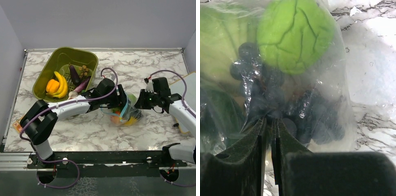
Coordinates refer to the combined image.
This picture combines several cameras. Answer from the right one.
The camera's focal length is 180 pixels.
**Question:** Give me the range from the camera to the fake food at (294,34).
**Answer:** The camera is separated from the fake food at (294,34) by 15.1 centimetres.

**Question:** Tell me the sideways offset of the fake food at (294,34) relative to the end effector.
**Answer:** The side offset from the fingertips to the fake food at (294,34) works out to 2.1 centimetres right.

